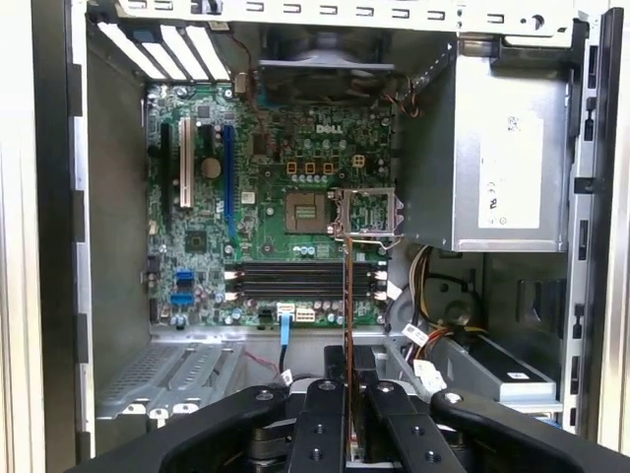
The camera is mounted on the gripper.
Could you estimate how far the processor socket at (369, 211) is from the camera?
The depth is 15.7 inches.
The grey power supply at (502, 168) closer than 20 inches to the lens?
Yes.
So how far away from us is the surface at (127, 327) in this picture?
Estimated at 13.6 inches.
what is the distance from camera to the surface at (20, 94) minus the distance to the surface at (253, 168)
Something like -6.5 inches.
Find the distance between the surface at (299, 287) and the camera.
Maybe 15.6 inches.
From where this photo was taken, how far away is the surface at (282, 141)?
It's 15.4 inches away.
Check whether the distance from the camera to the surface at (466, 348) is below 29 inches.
Yes.
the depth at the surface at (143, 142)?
Looks like 15.0 inches.
